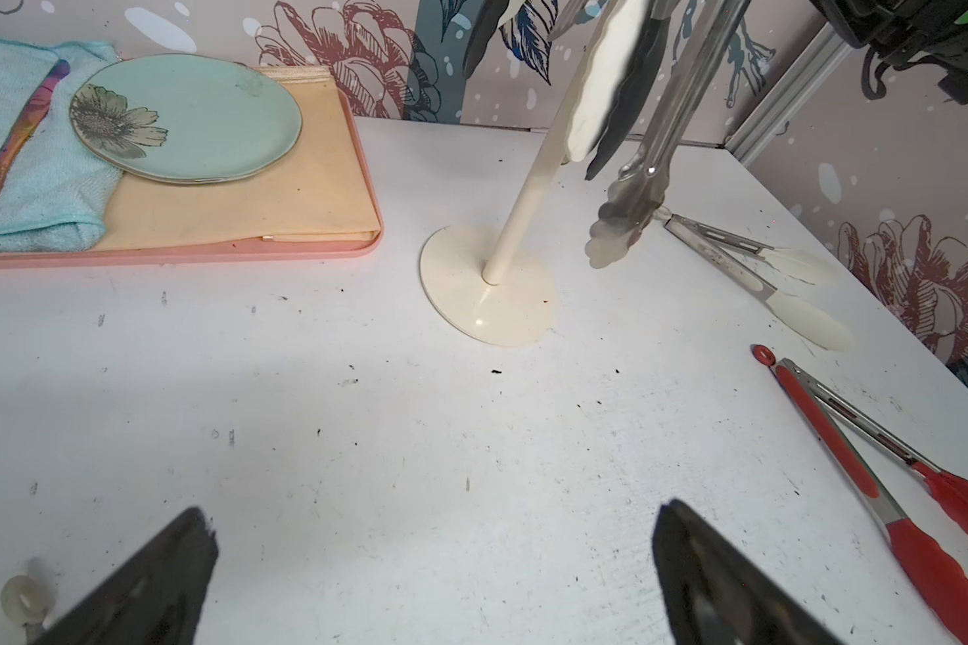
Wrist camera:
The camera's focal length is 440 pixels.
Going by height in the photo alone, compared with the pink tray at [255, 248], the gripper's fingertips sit lower.
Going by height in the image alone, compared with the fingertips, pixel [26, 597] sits lower.
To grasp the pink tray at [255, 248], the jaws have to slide left.
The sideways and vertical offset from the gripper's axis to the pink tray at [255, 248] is 142 mm to the left and 61 mm down.
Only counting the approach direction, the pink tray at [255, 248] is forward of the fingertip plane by 277 mm.
